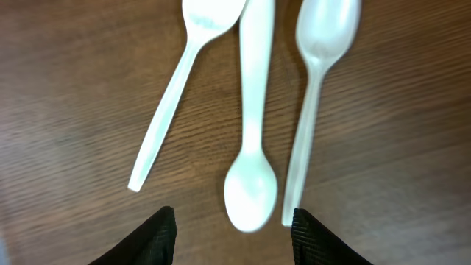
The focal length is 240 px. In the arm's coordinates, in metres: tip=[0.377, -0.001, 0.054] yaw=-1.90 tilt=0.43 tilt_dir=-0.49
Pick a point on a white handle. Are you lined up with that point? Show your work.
White handle: pixel (160, 121)
Going straight down, the gripper lands at: (226, 186)
Error right in the image: about -0.042 m
Error up in the image: about 0.040 m
Image right, in the arm's axes = (cos(yaw), sin(yaw)) = (cos(-1.90), sin(-1.90)) = (-0.323, -0.946)
Image up, in the arm's axes = (-sin(yaw), cos(yaw)) = (0.946, -0.323)
Move = error right * image right + error up * image up = -0.042 * (-0.323, -0.946) + 0.040 * (0.946, -0.323) = (0.051, 0.027) m
New position = tip + move = (0.377, -0.001) + (0.051, 0.027) = (0.428, 0.026) m
Length of the move = sqrt(0.051^2 + 0.027^2) = 0.058 m
Lined up (within 0.02 m)? 0.058 >= 0.02, so no
